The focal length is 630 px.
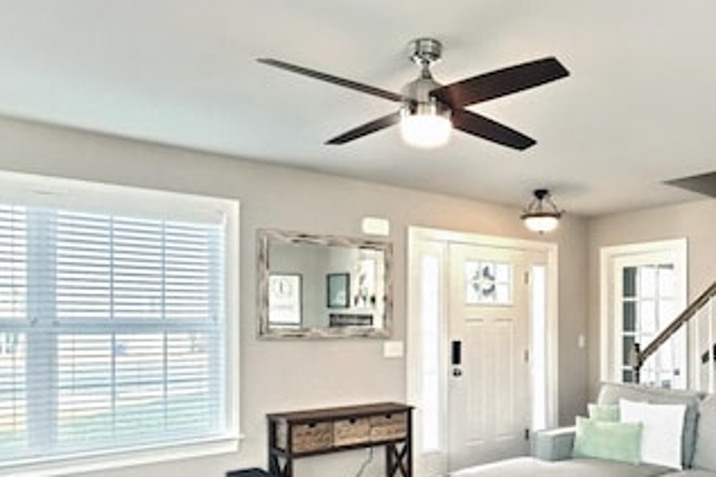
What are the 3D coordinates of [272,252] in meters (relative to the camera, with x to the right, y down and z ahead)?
(-0.56, 0.13, 4.74)

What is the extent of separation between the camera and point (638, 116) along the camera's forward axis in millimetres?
3334

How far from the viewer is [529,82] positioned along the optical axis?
7.29 feet

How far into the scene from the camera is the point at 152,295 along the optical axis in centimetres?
439

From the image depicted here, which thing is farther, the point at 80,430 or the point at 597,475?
the point at 80,430

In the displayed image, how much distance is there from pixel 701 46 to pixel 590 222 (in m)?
4.10

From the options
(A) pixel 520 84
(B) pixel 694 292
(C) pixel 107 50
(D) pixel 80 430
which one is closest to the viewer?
(A) pixel 520 84

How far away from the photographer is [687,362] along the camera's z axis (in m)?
4.91

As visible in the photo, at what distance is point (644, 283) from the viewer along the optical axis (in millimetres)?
5820

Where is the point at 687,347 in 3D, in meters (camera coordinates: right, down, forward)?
(2.83, 0.91, 4.89)

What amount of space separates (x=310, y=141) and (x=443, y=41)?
1668 mm

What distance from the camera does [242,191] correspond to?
4.70 m

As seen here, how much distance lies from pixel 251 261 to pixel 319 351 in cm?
82

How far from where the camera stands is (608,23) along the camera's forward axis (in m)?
2.37

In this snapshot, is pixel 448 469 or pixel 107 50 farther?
pixel 448 469

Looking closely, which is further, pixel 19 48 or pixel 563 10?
pixel 19 48

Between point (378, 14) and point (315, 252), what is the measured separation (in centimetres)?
262

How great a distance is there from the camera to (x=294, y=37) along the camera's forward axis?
2.75m

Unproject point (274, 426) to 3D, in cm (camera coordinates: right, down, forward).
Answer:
(-56, 133, 452)

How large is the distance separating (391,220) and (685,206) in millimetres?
2735

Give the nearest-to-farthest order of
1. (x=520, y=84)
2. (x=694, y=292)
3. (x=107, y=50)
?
(x=520, y=84)
(x=107, y=50)
(x=694, y=292)

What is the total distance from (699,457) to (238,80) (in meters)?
3.37

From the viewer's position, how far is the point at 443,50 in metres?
2.71
